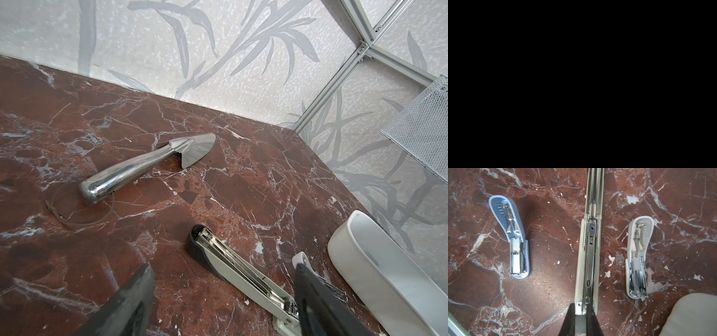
Q1. Are the camera and the point at 605,283 separated by more than 35 centimeters? Write 1 for yes and 0 for no.
A1. 0

Q2. Can you tell how far the small blue stapler at 511,237 is from the camera (cm)?
A2. 14.4 centimeters.

Q3. Need depth of the point at 602,183 from the camera. Answer in cm.
A3. 14.0 centimeters.

Q4. What's the range from the camera to the point at 479,294 (cm)?
A4. 15.4 centimeters.

Q5. the depth at the point at 540,321 (cm)?
A5. 15.2 centimeters.

